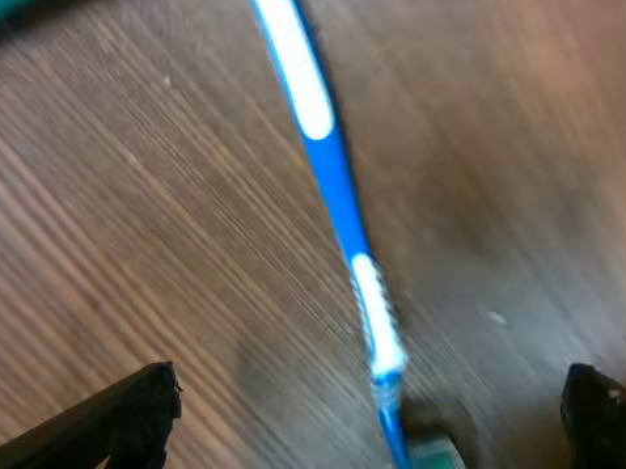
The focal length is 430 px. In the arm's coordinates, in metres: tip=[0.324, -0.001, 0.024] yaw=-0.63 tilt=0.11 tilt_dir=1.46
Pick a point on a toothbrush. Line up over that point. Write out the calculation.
Toothbrush: pixel (284, 25)
Where the gripper would land: (374, 317)
Gap right in the picture ≈ -0.021 m
Gap up in the picture ≈ 0.075 m
Picture right, in the arm's axes = (cos(yaw), sin(yaw)) = (cos(-0.63), sin(-0.63)) = (0.808, -0.589)
Picture up, in the arm's axes = (-sin(yaw), cos(yaw)) = (0.589, 0.808)
Move = gap right × picture right + gap up × picture up = -0.021 × (0.808, -0.589) + 0.075 × (0.589, 0.808) = (0.027, 0.073) m
Goal = tip + move = (0.324, -0.001) + (0.027, 0.073) = (0.351, 0.072) m
Length of the move = √(0.027² + 0.073²) = 0.078 m
Lined up to begin with (within 0.02 m)? 0.078 ≥ 0.02, so no
